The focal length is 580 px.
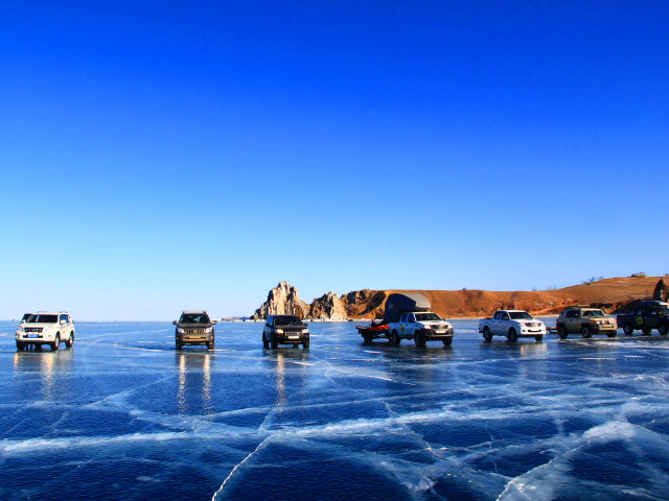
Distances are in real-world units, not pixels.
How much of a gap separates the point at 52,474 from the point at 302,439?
3.57 metres

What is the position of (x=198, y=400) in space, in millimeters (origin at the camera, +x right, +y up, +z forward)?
(-3044, -3349, 12849)

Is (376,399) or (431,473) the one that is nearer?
(431,473)

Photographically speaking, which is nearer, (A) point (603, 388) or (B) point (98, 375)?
(A) point (603, 388)

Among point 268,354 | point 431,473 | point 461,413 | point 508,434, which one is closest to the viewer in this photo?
point 431,473

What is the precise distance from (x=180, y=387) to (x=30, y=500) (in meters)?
8.89

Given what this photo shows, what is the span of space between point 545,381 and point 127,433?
11.5 metres

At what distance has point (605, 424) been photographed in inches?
404

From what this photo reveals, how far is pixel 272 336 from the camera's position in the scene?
100 ft

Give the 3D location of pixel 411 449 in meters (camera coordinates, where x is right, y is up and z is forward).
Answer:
(1.12, -2.91, 8.47)

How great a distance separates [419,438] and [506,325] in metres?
29.1

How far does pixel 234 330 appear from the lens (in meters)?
68.3

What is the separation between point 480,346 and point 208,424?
25.2m

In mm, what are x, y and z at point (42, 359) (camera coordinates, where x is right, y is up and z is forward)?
(-12299, -4605, 24143)

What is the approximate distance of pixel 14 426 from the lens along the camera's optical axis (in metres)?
10.0

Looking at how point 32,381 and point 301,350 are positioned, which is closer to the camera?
point 32,381

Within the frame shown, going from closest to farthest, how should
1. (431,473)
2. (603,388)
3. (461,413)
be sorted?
(431,473) → (461,413) → (603,388)

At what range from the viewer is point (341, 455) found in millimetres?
8088

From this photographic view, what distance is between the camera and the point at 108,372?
19.1 metres

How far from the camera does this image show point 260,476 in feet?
23.2

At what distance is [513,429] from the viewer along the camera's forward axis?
990cm

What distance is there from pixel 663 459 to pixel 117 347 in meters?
30.7

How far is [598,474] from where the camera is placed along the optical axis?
7242 mm
